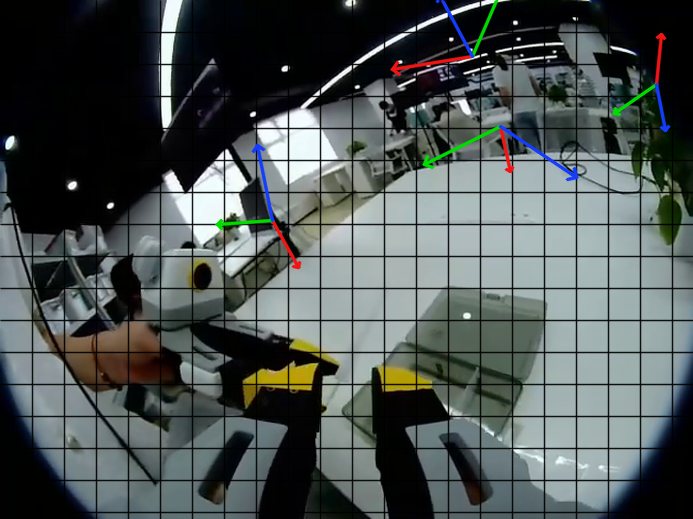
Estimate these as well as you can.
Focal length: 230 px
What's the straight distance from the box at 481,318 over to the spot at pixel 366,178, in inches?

about 149 in

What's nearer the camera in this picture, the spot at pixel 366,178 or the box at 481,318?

the box at 481,318

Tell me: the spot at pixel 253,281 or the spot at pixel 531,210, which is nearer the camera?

the spot at pixel 531,210

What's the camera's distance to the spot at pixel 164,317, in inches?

about 5 in

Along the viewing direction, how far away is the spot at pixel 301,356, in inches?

about 7 in

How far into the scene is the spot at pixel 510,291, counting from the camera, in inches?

about 11 in

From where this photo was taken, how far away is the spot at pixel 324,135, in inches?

about 201 in

